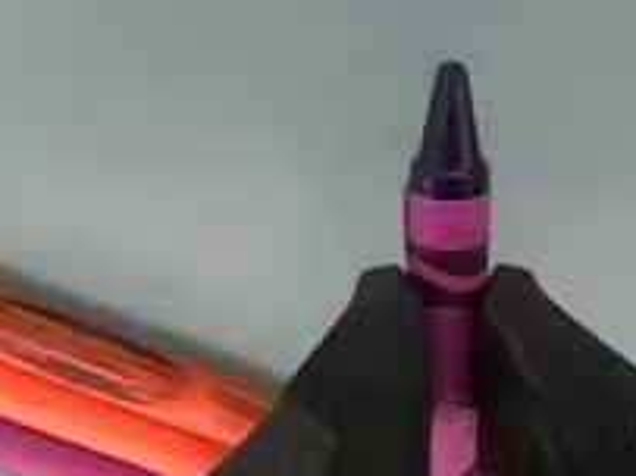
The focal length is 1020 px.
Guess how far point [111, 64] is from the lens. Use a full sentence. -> Seen from the camera, point [111, 64] lies at a depth of 121 millimetres.
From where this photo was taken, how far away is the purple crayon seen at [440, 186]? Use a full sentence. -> Judging by eye, the purple crayon seen at [440, 186] is 97 millimetres from the camera.
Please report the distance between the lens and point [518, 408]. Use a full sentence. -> The camera depth at point [518, 408] is 79 millimetres.
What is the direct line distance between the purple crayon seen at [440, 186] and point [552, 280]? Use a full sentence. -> Going straight from the purple crayon seen at [440, 186] to point [552, 280] covers 41 millimetres.
